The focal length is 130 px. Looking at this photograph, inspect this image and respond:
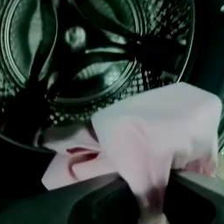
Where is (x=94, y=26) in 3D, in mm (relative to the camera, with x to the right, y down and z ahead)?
(-75, -300, 421)

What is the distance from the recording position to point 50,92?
0.475 metres

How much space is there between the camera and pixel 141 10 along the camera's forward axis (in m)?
0.406

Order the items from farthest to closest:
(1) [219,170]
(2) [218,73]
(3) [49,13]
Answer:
(1) [219,170]
(3) [49,13]
(2) [218,73]

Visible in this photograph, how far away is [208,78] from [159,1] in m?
0.324

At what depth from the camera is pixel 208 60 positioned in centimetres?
14.3

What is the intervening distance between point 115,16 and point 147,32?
0.435 ft

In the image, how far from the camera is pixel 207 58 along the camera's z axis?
14.4 cm

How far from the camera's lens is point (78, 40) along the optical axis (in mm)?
448

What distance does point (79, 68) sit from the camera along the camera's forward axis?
1.578 feet

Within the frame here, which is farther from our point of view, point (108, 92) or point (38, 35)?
point (108, 92)

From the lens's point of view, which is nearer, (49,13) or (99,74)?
(49,13)

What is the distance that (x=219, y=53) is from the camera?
12.3 centimetres

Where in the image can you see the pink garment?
(160, 126)

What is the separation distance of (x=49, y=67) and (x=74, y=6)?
0.735 feet

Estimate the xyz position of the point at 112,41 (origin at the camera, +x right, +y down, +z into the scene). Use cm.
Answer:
(-1.0, -26.6, 46.0)

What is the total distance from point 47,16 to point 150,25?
1.162 ft

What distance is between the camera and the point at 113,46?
1.549ft
